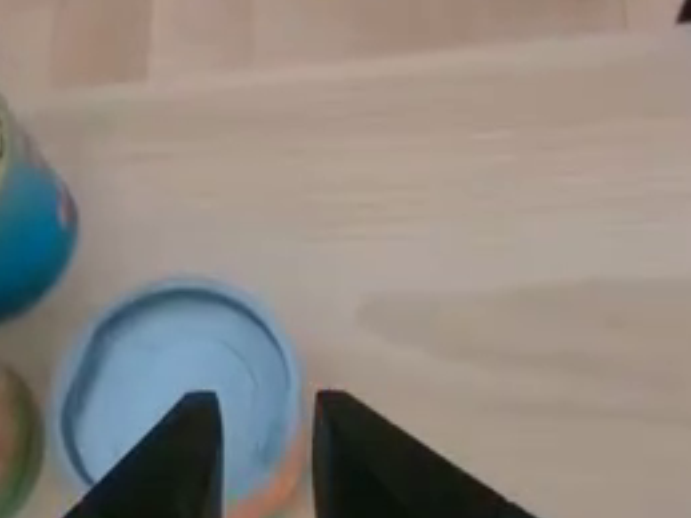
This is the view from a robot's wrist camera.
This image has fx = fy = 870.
Prompt: Camera distance of point (537, 20) in cm?
Response: 37.5

Prompt: Find the depth of point (350, 84). Give it in cm.
Response: 31.5

Prompt: Tell me how far into the scene point (681, 244) sits, measured from the camera. Give it in cm.
Response: 28.3

Prompt: how far is it point (350, 84) to point (185, 327)
Give it in cm.
Response: 12.5

Prompt: Of point (329, 329) and point (185, 327), which one is farther from the camera?
Response: point (329, 329)

Prompt: Point (462, 100) — depth in cm?
Response: 30.9

